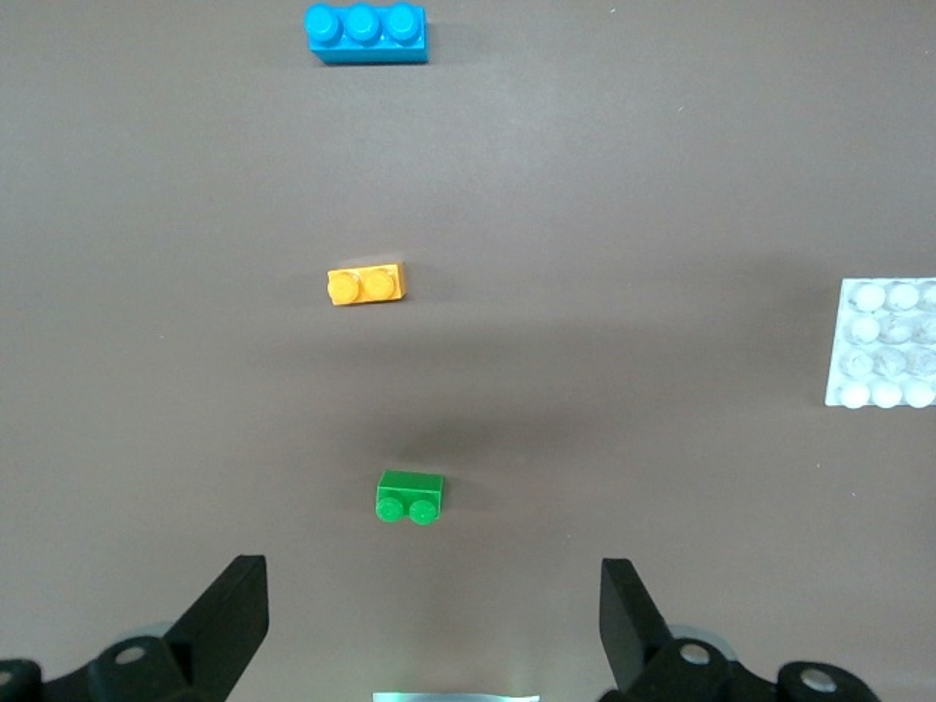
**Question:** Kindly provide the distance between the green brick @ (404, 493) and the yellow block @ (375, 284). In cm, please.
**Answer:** 20.4 cm.

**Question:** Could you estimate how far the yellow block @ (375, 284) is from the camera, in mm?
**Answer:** 508 mm.

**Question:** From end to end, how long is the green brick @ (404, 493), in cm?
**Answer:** 6.3 cm.

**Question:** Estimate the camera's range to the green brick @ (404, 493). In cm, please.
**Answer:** 55.3 cm.

